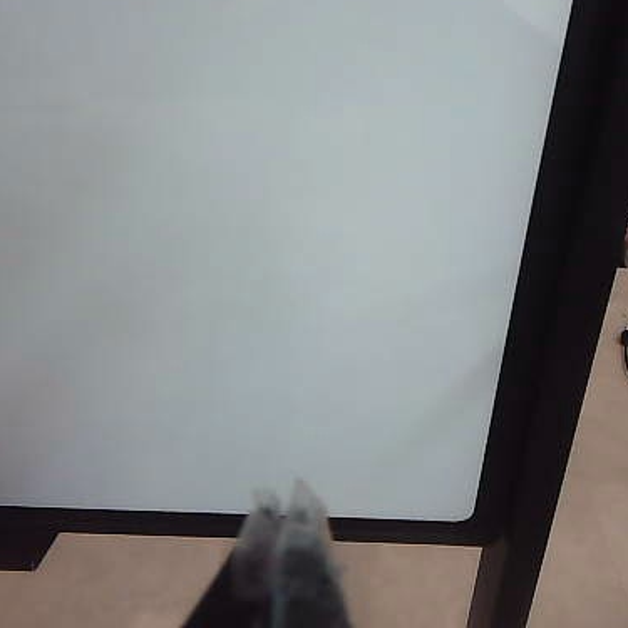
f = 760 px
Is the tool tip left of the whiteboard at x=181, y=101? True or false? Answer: False
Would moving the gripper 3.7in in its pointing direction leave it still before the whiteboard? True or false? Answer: True
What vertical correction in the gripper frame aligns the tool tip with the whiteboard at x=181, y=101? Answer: Down by 1.3in
